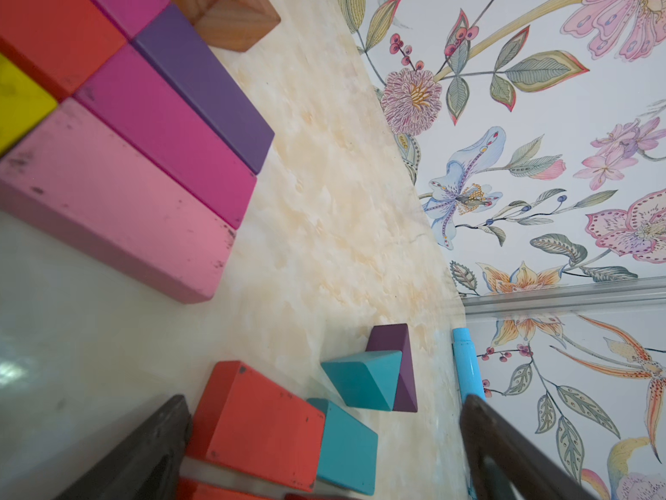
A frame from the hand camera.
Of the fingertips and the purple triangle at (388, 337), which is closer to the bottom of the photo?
the fingertips
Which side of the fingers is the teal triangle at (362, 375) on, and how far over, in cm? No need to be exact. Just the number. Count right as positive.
2
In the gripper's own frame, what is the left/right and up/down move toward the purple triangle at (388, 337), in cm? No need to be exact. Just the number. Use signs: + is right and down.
[5, 6]
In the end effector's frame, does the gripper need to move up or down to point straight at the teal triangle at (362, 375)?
down
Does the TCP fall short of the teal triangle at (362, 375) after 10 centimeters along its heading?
nope
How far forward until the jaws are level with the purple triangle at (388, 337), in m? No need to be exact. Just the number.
0.10
